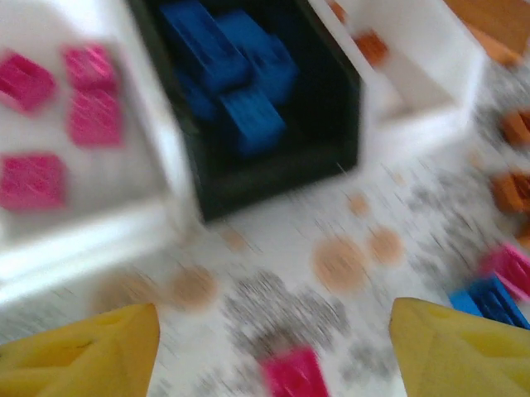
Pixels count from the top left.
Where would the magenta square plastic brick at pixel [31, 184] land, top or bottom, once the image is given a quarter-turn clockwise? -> top
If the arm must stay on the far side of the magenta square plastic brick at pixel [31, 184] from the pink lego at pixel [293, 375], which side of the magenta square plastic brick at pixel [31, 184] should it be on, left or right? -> left
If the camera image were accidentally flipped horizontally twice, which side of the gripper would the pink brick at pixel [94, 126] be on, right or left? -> left
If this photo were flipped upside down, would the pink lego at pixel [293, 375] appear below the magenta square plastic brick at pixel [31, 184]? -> no
